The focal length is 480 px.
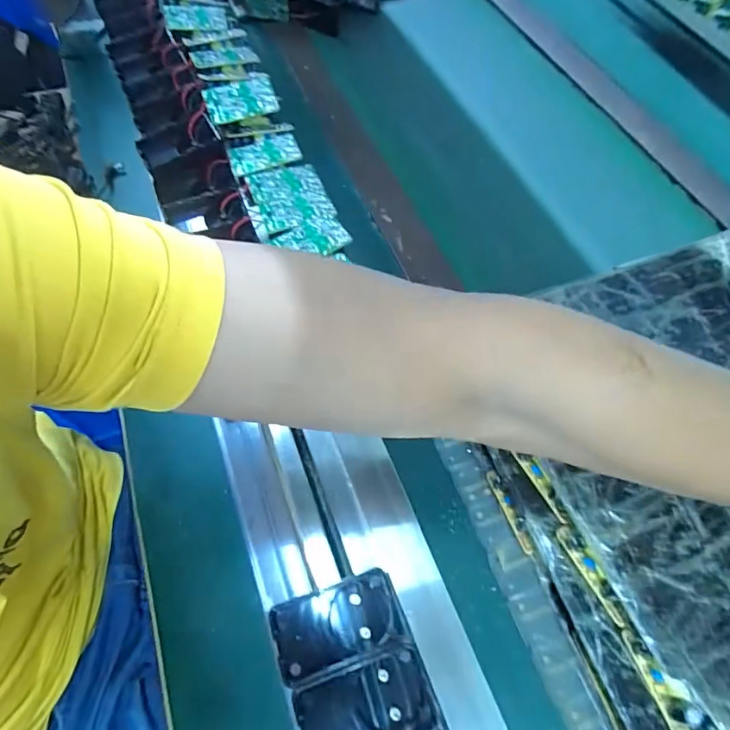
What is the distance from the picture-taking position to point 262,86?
46.0cm

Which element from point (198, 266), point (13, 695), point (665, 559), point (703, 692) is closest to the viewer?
point (198, 266)

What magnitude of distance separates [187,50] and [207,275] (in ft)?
1.489

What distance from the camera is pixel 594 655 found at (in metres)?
0.295

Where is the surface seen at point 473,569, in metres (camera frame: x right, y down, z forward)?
(0.081, 0.153, 0.361)

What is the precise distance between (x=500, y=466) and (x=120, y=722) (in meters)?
0.392

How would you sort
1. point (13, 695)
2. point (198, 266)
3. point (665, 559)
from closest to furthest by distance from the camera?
point (198, 266), point (665, 559), point (13, 695)

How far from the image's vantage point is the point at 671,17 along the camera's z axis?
0.671 meters

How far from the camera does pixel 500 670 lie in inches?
12.87

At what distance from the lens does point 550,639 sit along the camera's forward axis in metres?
0.327

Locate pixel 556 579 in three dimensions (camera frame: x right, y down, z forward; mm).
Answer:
(125, 140, 315)

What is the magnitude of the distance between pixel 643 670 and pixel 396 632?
14.8 centimetres

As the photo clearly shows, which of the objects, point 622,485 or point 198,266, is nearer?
point 198,266

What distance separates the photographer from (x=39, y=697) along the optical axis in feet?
1.289

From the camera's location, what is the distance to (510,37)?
747 millimetres

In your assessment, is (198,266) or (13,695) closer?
(198,266)

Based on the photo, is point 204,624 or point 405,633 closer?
point 405,633

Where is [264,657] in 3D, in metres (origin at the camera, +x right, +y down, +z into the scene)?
(-0.073, 0.212, 0.351)

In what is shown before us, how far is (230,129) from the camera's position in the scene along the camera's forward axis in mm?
457

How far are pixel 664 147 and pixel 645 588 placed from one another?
622mm

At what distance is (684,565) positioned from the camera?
29.2 cm

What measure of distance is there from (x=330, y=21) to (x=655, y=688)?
0.859 meters

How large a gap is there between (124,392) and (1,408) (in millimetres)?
39
